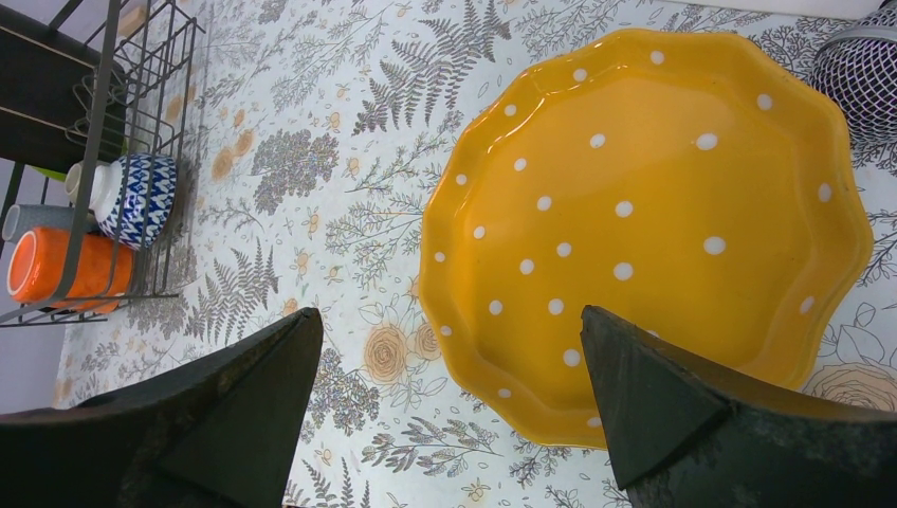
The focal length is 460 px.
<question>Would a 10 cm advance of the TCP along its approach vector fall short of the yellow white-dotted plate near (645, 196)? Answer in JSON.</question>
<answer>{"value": false}</answer>
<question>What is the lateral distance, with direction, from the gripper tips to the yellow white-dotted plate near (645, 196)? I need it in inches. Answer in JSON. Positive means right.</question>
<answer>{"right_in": 3.5}</answer>
